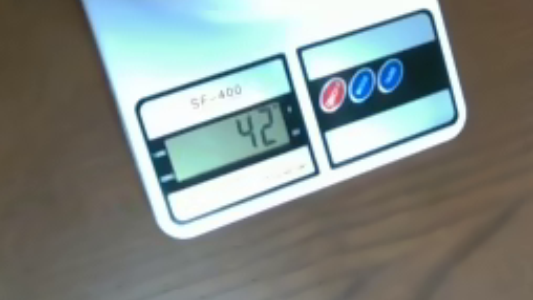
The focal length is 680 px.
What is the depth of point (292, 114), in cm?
29.6
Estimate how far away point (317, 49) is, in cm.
29.8
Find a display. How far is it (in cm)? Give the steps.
Location: (240, 137)
Opposite edges: (173, 160), (284, 121)
Size in the image = sqrt((284 - 173)**2 + (160 - 121)**2) = 118 px
True size ~ 5.0 cm
Distance = focal length * true size / size in the image = 680 * 5.0 / 118 = 28.8 cm
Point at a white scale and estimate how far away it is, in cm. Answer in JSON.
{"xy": [282, 70], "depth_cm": 29.4}
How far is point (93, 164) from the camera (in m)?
0.294
